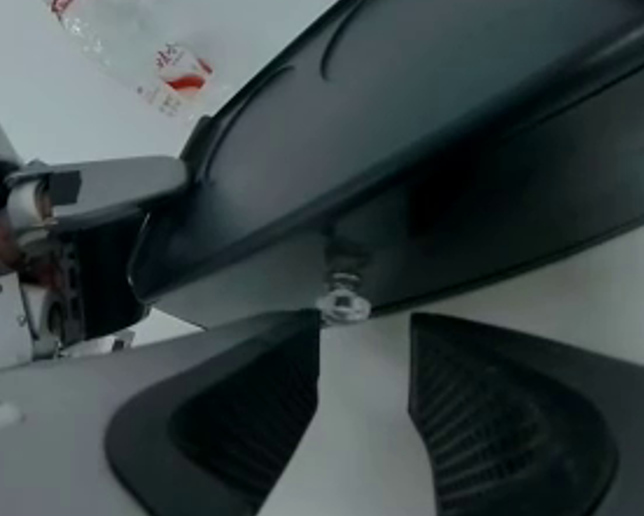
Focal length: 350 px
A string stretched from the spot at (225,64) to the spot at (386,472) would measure 18.7 inches.
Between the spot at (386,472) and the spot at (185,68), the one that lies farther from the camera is the spot at (185,68).
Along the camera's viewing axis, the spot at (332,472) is 6.1 inches out.
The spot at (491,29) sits 3.1 inches from the camera.
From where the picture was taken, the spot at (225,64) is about 16.8 inches away.
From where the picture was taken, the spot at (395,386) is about 5.8 inches away.
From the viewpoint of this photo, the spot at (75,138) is 24.0 inches away.
